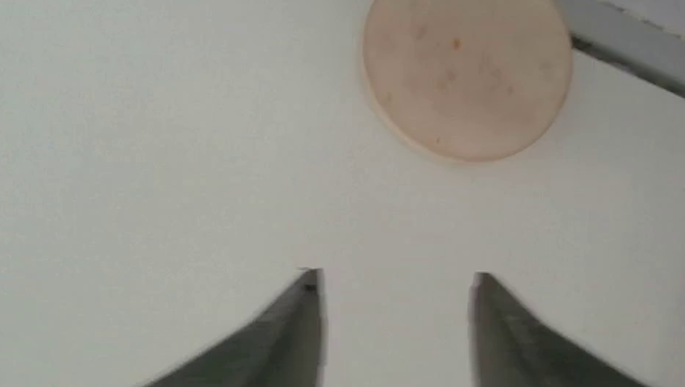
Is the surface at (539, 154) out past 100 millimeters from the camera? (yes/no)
Yes
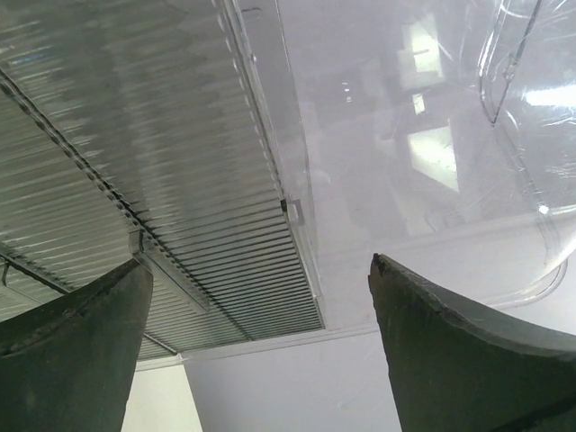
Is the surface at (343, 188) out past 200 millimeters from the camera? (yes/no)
Yes
